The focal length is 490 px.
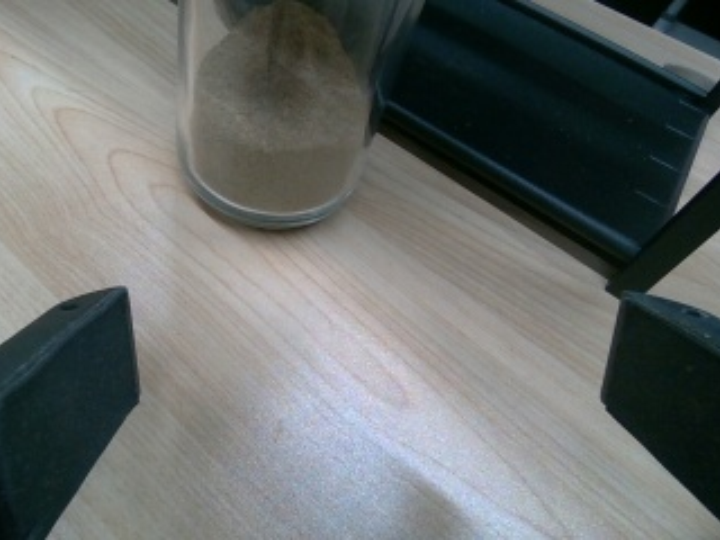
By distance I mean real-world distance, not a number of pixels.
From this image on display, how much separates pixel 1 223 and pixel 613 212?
209mm

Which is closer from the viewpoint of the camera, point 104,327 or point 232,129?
point 104,327

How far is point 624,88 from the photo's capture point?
0.947 ft

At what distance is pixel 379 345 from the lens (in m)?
0.14

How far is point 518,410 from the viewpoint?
138 millimetres

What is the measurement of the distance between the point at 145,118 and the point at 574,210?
0.533 feet

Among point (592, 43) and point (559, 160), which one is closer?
point (559, 160)

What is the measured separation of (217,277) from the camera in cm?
13.7

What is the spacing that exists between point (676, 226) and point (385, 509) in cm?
12.6

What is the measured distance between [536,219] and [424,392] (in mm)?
100

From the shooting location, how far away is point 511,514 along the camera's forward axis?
11.8 centimetres

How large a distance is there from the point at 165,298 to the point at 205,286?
0.01 metres

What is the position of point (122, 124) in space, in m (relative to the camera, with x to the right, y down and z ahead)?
(-0.085, -0.052, 0.169)

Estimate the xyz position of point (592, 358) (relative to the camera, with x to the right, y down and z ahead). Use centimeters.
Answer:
(7.3, 2.8, 15.8)

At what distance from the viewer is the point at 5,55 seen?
0.18 meters

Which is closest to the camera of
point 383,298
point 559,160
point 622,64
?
point 383,298

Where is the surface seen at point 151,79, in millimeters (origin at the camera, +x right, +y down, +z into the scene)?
(-85, -77, 192)

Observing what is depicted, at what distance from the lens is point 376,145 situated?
203mm

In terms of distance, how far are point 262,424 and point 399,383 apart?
0.04 meters

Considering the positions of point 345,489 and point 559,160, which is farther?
point 559,160

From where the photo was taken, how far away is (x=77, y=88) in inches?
6.90

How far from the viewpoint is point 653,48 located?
1.320 ft

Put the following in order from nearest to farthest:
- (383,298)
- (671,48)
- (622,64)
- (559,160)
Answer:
1. (383,298)
2. (559,160)
3. (622,64)
4. (671,48)
